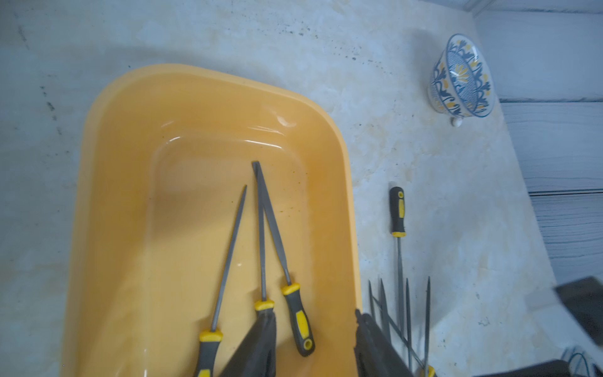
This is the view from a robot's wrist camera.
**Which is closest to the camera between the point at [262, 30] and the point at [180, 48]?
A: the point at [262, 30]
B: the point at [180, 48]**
B

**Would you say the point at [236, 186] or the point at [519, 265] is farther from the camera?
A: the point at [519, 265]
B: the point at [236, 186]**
A

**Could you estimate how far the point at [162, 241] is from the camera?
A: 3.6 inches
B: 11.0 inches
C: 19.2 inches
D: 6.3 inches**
D

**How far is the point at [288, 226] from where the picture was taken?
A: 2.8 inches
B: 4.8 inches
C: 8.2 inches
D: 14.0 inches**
C

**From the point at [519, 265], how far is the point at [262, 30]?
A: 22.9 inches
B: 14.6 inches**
A

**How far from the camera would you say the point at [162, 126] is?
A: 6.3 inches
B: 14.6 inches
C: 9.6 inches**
A

